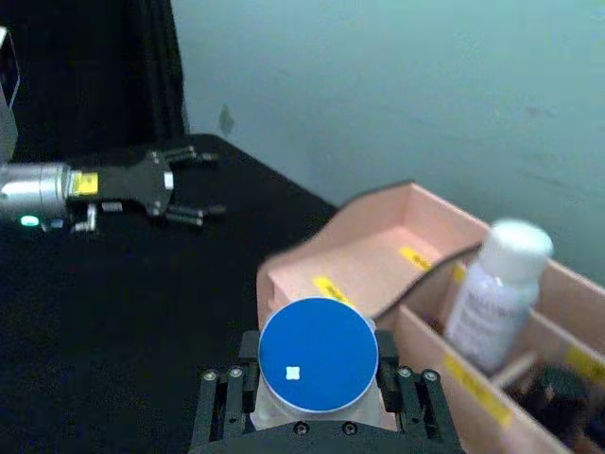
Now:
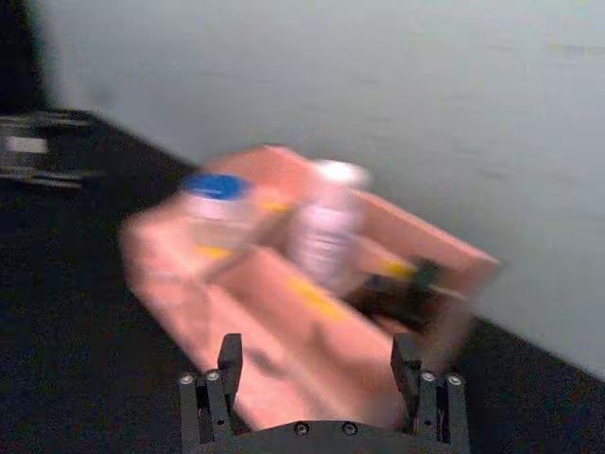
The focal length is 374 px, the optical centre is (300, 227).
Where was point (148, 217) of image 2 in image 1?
[280, 259]
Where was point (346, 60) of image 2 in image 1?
[509, 90]
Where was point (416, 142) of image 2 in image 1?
[601, 189]
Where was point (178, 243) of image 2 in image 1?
[309, 291]
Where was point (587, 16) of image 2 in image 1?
out of view
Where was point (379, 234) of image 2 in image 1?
[549, 303]
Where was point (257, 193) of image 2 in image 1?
[390, 236]
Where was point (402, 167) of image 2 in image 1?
[575, 218]
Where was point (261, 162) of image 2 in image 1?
[397, 202]
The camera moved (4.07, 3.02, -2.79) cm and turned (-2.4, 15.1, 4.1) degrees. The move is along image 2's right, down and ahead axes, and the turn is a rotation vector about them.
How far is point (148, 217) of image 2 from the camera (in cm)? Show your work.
In image 1: (280, 259)
Lens distortion: small
Corrected for the turn = (280, 259) rotated by (2.4, -15.1, -4.1) degrees = (180, 249)
Shift in x = 180 − 148 = 32 px
Pixels from centre = 180 − 300 = -120 px
Depth = (focal length × move right − pixels from centre × move ahead) ÷ shift = (374 × 4.07 − (-120) × (-2.79)) ÷ 32 = (1522.18 − 334.8) ÷ 32 = 1187.38 ÷ 32 = 37.1 cm
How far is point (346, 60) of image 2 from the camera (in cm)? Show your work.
In image 1: (509, 90)
Lens distortion: small
Corrected for the turn = (509, 90) rotated by (2.4, -15.1, -4.1) degrees = (387, 76)
Shift in x = 387 − 346 = 41 px
Pixels from centre = 387 − 300 = 87 px
Depth = (focal length × move right − pixels from centre × move ahead) ÷ shift = (374 × 4.07 − 87 × (-2.79)) ÷ 41 = (1522.18 − (-242.73)) ÷ 41 = 1764.91 ÷ 41 = 43.0 cm
